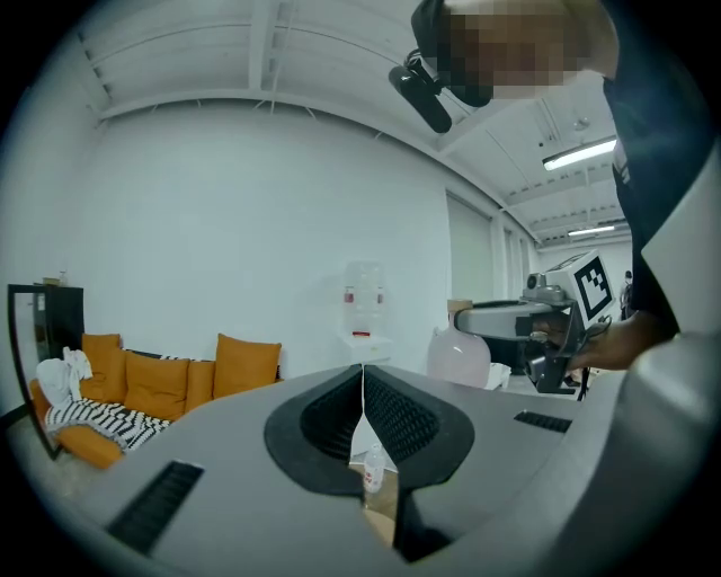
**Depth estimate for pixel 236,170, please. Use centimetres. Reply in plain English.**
The distance between the lens and pixel 236,170 is 100.1 cm.

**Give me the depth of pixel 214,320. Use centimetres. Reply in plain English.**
Pixel 214,320 is at a depth of 93.4 cm.

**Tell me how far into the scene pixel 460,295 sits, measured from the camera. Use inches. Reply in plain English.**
Pixel 460,295 lies at roughly 78.5 in from the camera.

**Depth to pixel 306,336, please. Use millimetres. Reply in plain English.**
The range from the camera to pixel 306,336 is 1193 mm.

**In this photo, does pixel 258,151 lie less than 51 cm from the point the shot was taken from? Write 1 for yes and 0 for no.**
0

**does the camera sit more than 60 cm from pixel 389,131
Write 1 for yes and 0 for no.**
1

